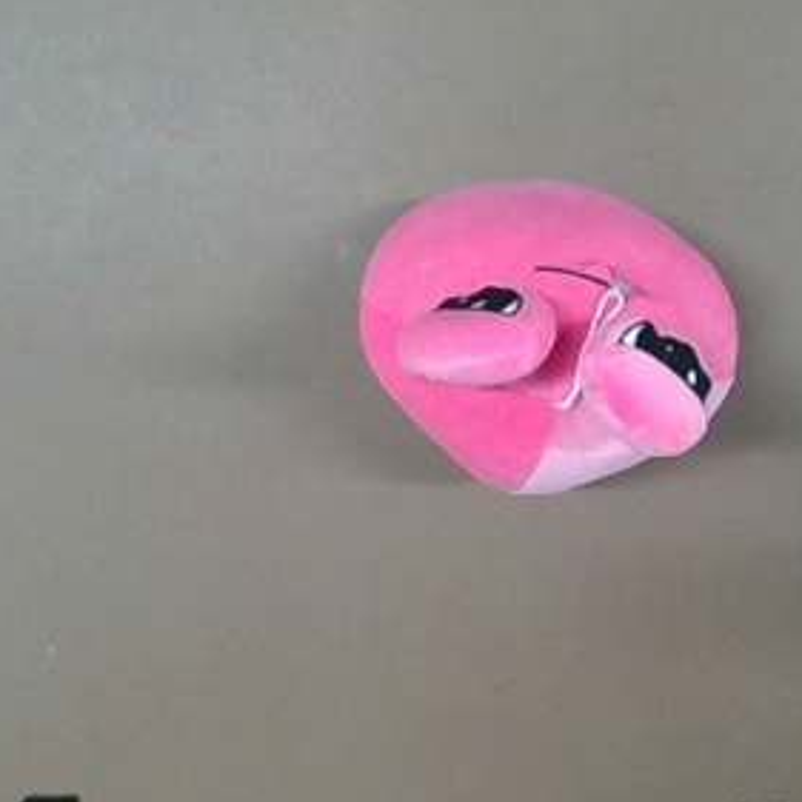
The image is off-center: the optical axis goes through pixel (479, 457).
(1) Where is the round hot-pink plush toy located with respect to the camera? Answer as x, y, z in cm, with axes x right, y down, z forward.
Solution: [2.5, -5.2, 43.0]
